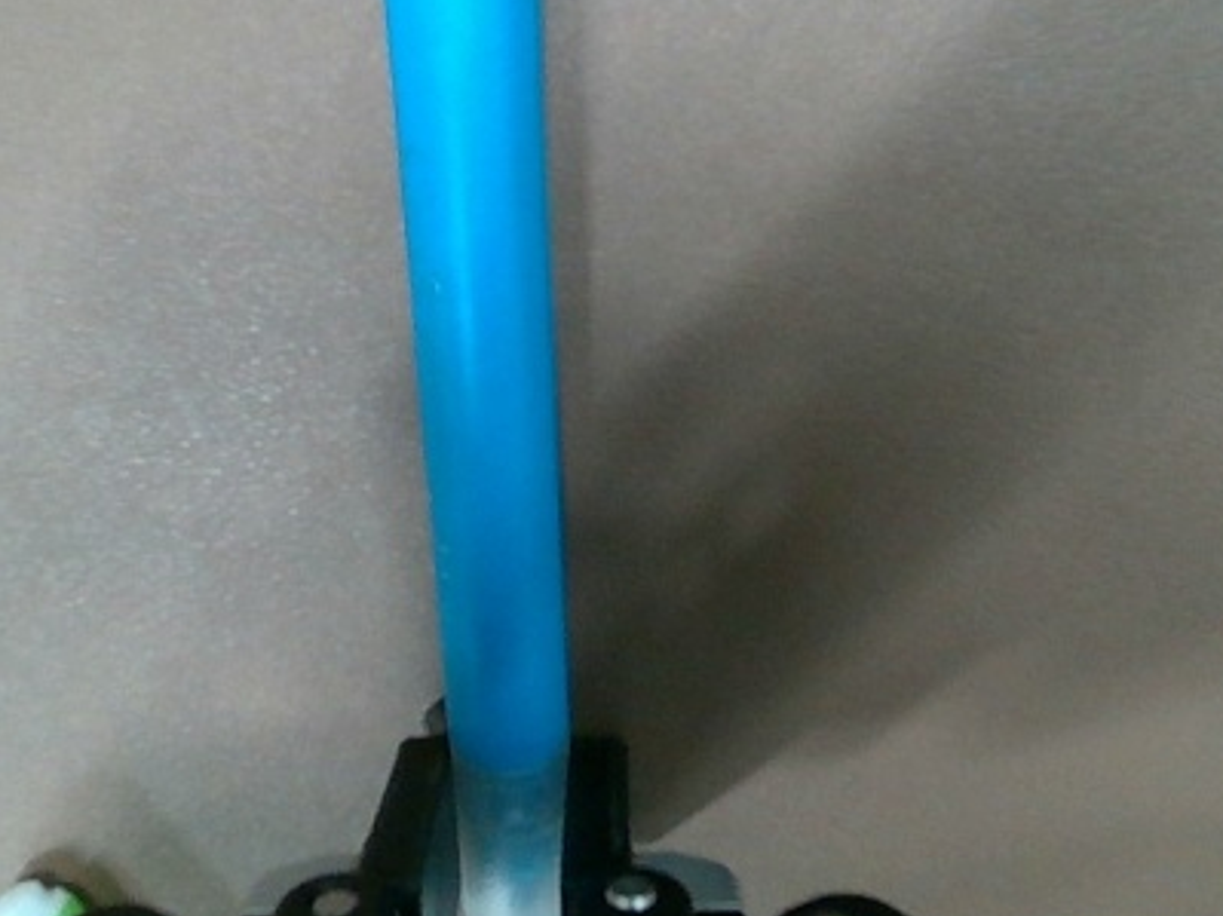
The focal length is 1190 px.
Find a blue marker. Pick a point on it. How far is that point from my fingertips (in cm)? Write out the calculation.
Where the fingertips would meet: pixel (511, 804), depth ≈ 16.4 cm
Blue marker: pixel (482, 399), depth ≈ 12.2 cm
Forward = object depth − fingertip depth = 12.2 − 16.4 = -4.2 cm
Right of the fingertips ≈ 0.0 cm
Down from the fingertips ≈ -5.7 cm
Straight-line distance = √(forward² + right² + down²) = √((-4.2)² + 0.0² + (-5.7)²) = 7.1 cm
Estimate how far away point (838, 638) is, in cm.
14.5
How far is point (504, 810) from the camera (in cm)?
14.1
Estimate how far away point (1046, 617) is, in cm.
14.2
